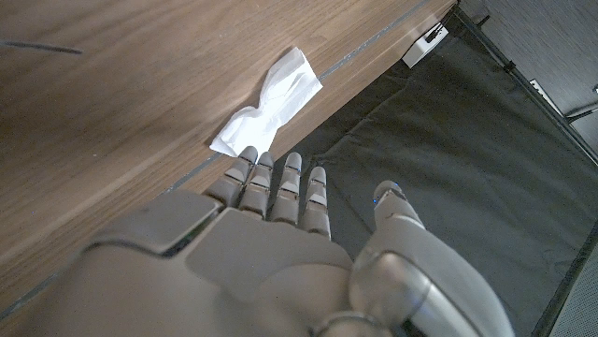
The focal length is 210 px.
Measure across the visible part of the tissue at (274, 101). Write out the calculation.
Physical size ≈ 14.4 cm
Edges: (228, 155), (308, 63)
Apparent size = √((308 − 228)² + (155 − 63)²) = 122 px
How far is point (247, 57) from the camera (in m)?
0.179
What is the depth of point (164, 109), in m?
0.158
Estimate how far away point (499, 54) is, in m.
0.727
